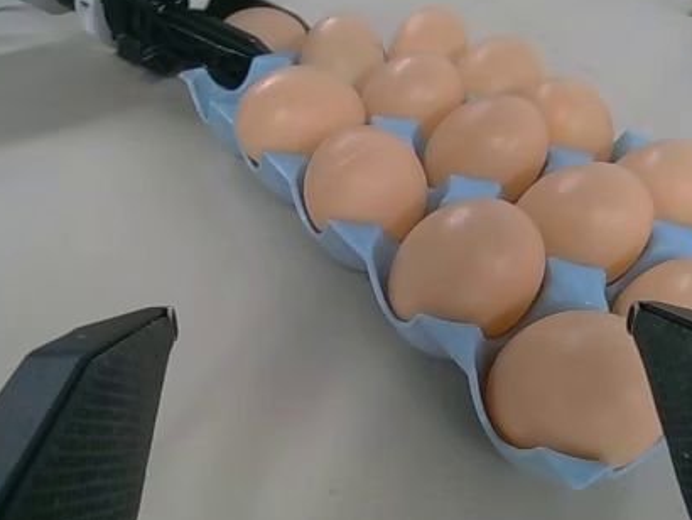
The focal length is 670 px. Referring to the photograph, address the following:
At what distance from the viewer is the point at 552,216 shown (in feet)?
0.68

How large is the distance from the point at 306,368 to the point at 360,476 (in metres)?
0.04

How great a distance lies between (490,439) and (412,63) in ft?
0.55

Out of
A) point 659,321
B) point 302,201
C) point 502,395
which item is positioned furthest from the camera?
point 302,201

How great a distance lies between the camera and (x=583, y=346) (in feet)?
0.52

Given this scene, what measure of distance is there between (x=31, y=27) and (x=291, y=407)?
0.33 meters

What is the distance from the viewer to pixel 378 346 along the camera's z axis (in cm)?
20.8

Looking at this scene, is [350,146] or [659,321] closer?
[659,321]

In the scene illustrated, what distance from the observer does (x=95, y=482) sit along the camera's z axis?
0.07m

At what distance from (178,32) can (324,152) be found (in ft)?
0.44

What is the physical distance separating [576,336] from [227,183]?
6.49 inches

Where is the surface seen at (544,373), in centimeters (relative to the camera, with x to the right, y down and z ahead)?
(4.8, 2.8, 15.9)

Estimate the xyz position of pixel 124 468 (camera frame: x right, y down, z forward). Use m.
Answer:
(-0.027, 0.026, 0.083)

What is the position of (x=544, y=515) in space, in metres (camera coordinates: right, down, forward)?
(0.050, 0.064, 0.163)

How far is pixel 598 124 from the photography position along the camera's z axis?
0.26m

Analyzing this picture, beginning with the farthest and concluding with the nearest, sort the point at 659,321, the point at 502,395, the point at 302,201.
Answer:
the point at 302,201, the point at 502,395, the point at 659,321

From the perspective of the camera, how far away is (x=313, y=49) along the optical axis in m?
0.30

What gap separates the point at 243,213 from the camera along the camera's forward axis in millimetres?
262

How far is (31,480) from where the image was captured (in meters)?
0.06

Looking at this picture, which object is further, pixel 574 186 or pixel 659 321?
pixel 574 186

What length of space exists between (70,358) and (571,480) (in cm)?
11.7

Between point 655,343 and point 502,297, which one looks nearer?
point 655,343

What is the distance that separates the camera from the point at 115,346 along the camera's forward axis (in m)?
0.08
